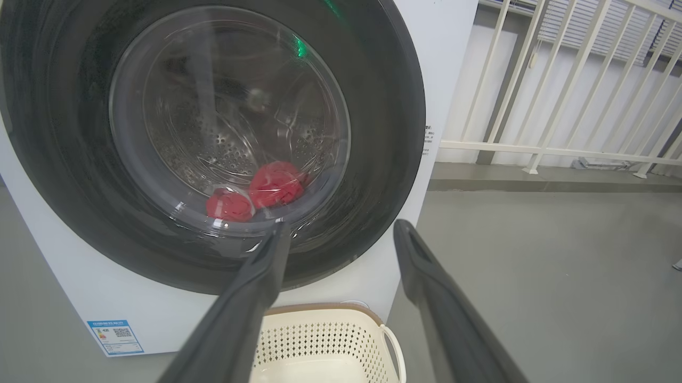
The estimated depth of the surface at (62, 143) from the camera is 28.0 cm.
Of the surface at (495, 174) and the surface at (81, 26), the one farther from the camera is the surface at (495, 174).
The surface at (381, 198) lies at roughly 37.6 cm from the camera.
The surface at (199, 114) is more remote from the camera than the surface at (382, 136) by 5.2 cm.
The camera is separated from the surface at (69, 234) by 35.2 cm.
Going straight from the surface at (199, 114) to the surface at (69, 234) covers 25.1 cm.
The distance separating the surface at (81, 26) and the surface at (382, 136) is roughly 32.9 cm.
